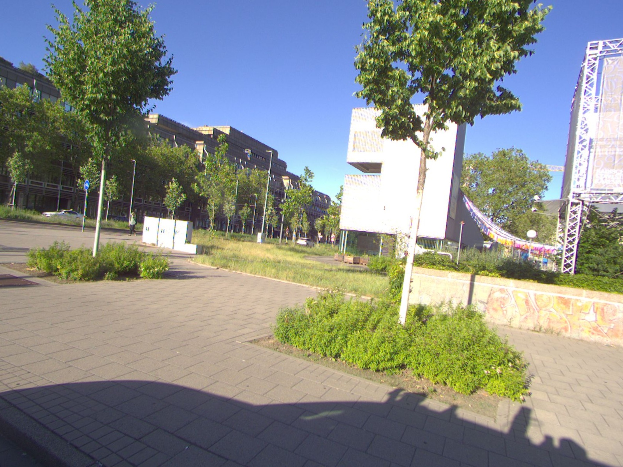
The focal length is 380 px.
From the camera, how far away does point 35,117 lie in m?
53.5

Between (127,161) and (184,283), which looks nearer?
(184,283)

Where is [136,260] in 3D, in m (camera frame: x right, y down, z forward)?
(-4.02, 0.60, 8.69)

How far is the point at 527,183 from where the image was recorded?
64.8 m

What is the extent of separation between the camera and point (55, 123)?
165 ft

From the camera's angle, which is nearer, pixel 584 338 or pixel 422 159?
pixel 422 159

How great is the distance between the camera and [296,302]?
7798mm

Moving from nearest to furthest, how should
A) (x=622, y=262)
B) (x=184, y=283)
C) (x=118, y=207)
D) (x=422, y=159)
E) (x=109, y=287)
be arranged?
(x=422, y=159) < (x=109, y=287) < (x=184, y=283) < (x=622, y=262) < (x=118, y=207)

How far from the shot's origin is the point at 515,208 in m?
76.9

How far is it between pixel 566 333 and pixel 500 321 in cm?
115

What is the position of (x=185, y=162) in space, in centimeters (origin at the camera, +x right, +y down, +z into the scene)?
(-2614, -1407, 7967)

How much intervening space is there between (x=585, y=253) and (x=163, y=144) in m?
69.9

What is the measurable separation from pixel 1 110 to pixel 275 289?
58.2 m

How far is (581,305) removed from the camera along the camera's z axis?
7440mm

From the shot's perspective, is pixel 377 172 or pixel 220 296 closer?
pixel 220 296

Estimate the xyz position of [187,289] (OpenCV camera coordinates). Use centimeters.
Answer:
(-255, 111, 784)

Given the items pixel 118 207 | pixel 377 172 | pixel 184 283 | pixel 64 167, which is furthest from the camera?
pixel 118 207

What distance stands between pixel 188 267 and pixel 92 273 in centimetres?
408

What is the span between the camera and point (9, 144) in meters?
46.8

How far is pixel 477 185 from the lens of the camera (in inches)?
3171

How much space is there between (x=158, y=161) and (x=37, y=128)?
71.1 feet

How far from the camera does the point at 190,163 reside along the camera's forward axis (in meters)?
78.7

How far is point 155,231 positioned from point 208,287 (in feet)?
42.0
